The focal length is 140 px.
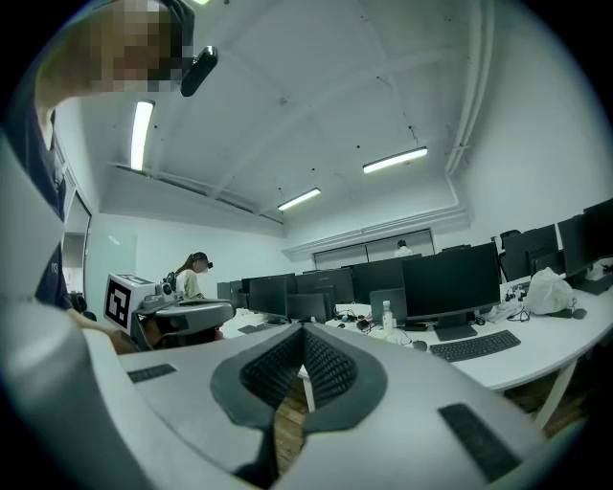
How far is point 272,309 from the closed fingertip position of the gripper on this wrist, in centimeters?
119.2

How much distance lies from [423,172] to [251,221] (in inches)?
196.98

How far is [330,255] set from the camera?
15.422 feet

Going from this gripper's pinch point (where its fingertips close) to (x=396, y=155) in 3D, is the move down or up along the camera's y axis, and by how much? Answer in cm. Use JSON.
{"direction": "up", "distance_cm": 166.7}

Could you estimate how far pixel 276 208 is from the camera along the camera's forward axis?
4862 mm

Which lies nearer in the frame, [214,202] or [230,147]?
[230,147]

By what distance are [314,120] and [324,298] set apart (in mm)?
2622

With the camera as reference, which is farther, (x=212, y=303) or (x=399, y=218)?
(x=399, y=218)

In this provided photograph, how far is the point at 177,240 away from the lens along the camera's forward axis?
2477 mm

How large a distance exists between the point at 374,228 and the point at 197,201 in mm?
4504

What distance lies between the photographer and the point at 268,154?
254.4 centimetres

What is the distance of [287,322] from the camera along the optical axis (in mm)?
1271

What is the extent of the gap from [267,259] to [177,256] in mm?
2444

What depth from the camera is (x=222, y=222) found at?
3.494 metres

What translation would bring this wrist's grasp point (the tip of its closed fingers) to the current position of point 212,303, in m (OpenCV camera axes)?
(-0.127, 0.027, 0.071)

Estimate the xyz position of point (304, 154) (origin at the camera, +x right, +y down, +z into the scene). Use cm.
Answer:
(-4.5, -192.0, 265.0)

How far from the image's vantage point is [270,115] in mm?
1741

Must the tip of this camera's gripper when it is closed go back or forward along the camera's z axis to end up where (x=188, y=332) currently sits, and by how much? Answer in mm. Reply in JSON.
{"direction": "forward", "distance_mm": 30}

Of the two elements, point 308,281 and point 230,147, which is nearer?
point 308,281

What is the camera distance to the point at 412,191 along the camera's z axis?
2973 mm

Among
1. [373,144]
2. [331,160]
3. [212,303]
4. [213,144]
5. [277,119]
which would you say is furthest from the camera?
[331,160]

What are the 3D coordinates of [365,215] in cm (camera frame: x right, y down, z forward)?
(159.5, -87.4, 368.1)

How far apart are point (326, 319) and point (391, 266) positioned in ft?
2.221

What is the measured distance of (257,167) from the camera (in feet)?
9.385

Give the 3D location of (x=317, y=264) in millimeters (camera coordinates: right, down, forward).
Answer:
(390, 577, 4979)

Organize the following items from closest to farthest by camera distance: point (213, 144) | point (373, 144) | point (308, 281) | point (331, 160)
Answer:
point (308, 281)
point (213, 144)
point (373, 144)
point (331, 160)

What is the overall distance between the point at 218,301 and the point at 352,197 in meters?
4.271
